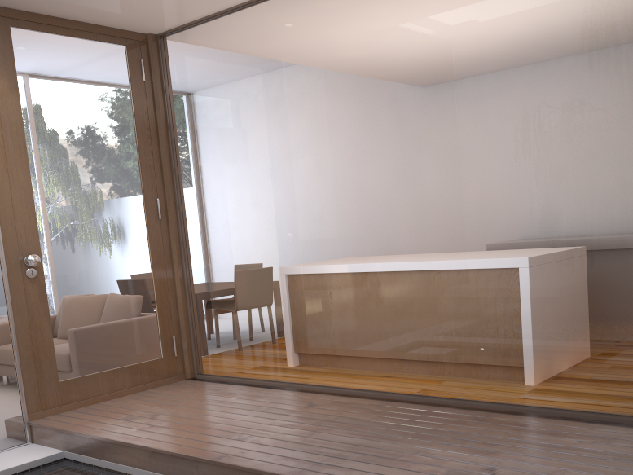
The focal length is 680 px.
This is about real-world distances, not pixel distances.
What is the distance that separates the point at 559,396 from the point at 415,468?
2.99ft

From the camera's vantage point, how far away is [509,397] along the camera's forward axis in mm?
3403

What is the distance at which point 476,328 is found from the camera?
11.6 ft

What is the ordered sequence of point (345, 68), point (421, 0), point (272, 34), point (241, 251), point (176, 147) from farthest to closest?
1. point (176, 147)
2. point (241, 251)
3. point (272, 34)
4. point (345, 68)
5. point (421, 0)

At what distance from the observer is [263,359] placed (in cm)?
479

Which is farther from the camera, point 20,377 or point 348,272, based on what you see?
point 20,377

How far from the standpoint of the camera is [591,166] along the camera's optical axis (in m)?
3.02

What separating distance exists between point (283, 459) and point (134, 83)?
3101 millimetres

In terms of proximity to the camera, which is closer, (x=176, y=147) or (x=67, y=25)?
(x=67, y=25)

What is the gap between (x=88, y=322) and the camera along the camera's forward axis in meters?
4.89

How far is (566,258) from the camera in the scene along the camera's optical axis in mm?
3134

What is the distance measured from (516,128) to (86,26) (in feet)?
10.0

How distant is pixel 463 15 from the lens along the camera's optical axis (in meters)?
3.49

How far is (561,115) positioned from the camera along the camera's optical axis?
10.2 ft

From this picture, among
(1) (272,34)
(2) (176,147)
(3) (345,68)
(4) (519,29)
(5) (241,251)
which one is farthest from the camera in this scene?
(2) (176,147)

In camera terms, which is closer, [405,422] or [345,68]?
[405,422]

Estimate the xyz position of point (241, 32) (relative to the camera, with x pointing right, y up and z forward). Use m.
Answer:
(-0.47, 1.29, 4.70)

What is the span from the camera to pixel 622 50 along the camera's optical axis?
2.90 m

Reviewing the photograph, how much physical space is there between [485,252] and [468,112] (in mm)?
722

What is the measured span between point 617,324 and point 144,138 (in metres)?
3.58

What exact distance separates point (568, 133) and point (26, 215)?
10.8ft

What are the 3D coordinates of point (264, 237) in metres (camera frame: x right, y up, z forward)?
(-0.33, -0.01, 4.69)

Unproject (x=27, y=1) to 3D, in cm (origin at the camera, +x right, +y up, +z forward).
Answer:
(-163, 134, 458)
